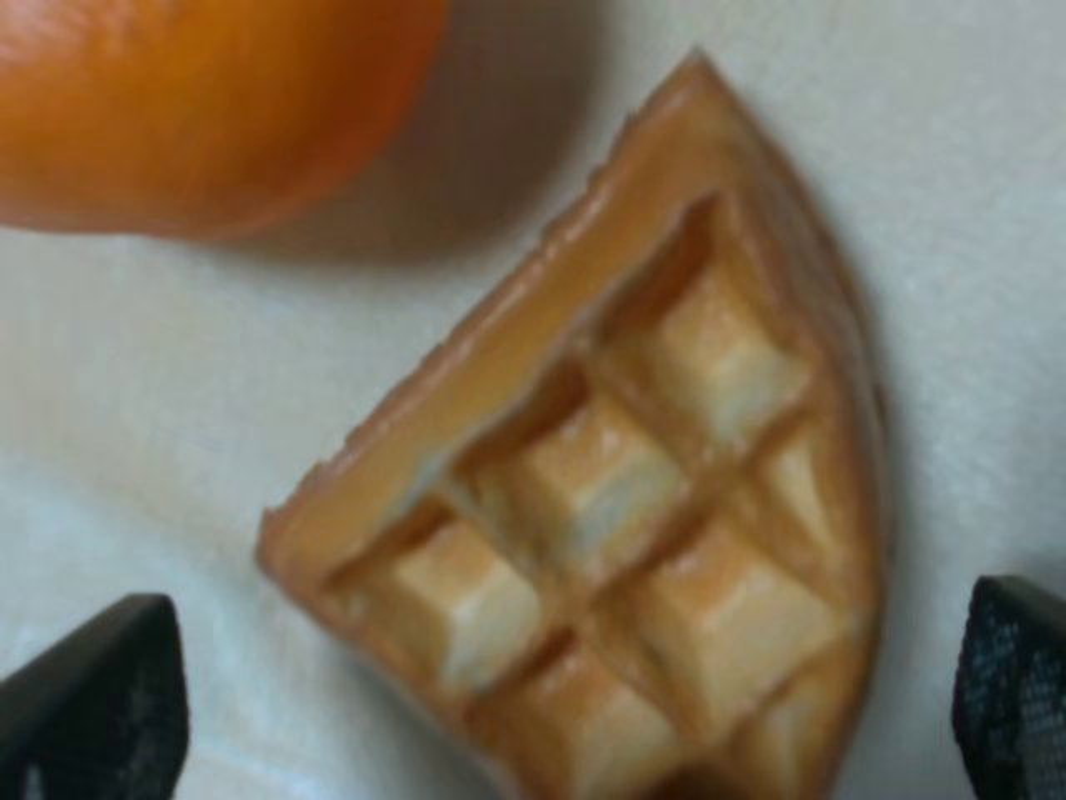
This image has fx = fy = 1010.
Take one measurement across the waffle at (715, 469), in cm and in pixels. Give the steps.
True size ≈ 7.4 cm
Endpoints: (462, 745), (858, 315)
Size in pixels = √((858 − 462)² + (745 − 315)²) = 585 px
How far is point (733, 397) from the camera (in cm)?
10.8
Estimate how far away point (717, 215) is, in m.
0.11
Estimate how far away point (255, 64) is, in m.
0.10
